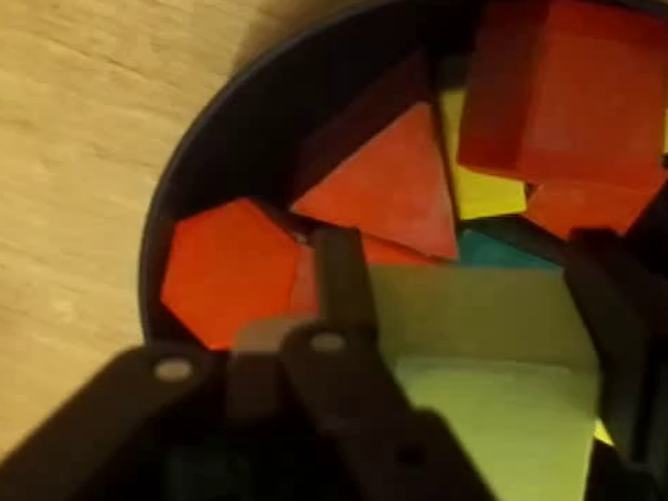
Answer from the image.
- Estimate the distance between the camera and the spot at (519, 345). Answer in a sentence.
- The spot at (519, 345) has a depth from the camera of 0.144 m.
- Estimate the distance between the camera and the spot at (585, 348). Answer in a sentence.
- The spot at (585, 348) has a depth from the camera of 0.145 m.
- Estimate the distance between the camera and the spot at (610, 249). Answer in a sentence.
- The spot at (610, 249) has a depth from the camera of 0.159 m.
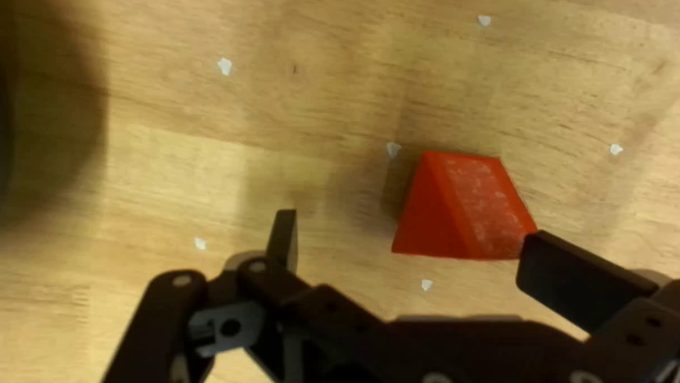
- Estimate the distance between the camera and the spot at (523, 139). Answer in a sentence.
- The spot at (523, 139) has a depth from the camera of 0.171 m.
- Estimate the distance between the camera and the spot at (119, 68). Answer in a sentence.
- The spot at (119, 68) has a depth from the camera of 0.150 m.
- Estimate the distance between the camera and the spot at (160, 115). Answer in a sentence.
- The spot at (160, 115) has a depth from the camera of 0.158 m.
